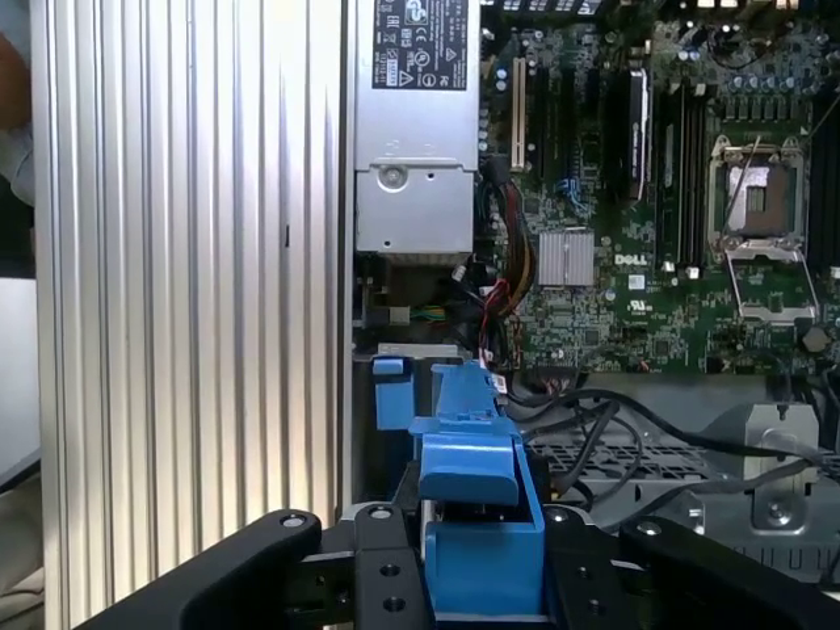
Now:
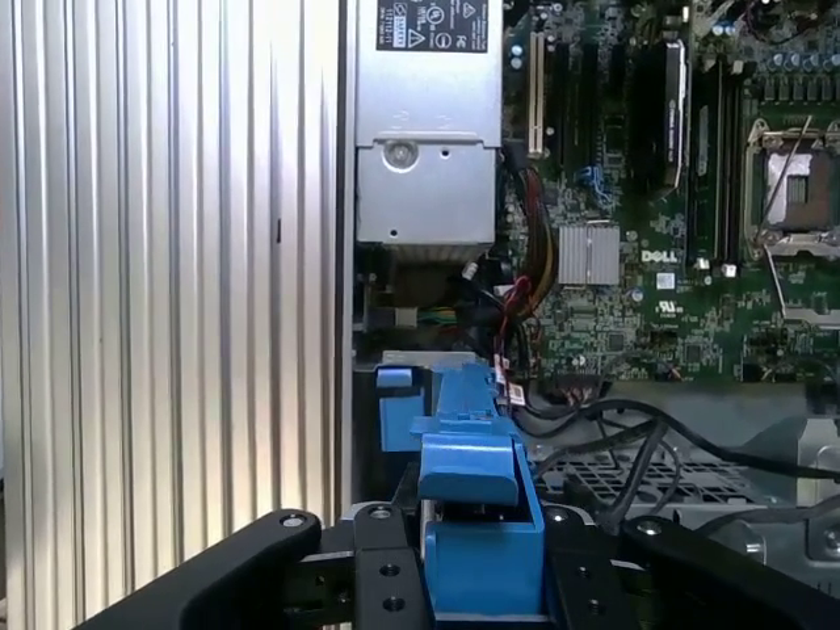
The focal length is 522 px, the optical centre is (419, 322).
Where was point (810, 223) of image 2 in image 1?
[767, 230]
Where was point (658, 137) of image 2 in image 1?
[623, 155]
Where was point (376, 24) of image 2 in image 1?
[371, 65]
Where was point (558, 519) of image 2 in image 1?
on the gripper
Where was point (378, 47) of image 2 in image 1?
[374, 86]
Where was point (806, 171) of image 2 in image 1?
[764, 182]
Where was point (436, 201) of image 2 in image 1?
[423, 216]
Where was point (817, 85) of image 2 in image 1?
[773, 105]
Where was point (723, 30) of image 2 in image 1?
[688, 56]
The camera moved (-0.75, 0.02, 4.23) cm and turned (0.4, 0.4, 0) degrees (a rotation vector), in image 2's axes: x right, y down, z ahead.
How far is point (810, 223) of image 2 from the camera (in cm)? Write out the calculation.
In image 1: (767, 230)
Lens distortion: small
With the camera's turn undone = (767, 230) rotated by (-0.4, -0.4, 0) degrees = (761, 234)
Disparity in x = 761 - 810 = -49 px
Pixels from centre = 761 - 419 = 342 px
Depth = (focal length * move right - pixels from centre * move ahead) / disparity = (522 * (-0.75) - 342 * 4.23) / (-49) = (-391.5 - 1446.66) / (-49) = -1838.16 / (-49) = 37.5 cm
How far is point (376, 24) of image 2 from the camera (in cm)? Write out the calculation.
In image 1: (371, 65)
Lens distortion: small
With the camera's turn undone = (371, 65) rotated by (-0.4, -0.4, 0) degrees = (367, 69)
Disparity in y = 69 - 24 = 45 px
Pixels from centre = 69 - 322 = -253 px
Depth = (focal length * move down - pixels from centre * move ahead) / disparity = (522 * 0.02 - (-253) * 4.23) / 45 = (10.44 - (-1070.19)) / 45 = 1080.63 / 45 = 24.0 cm
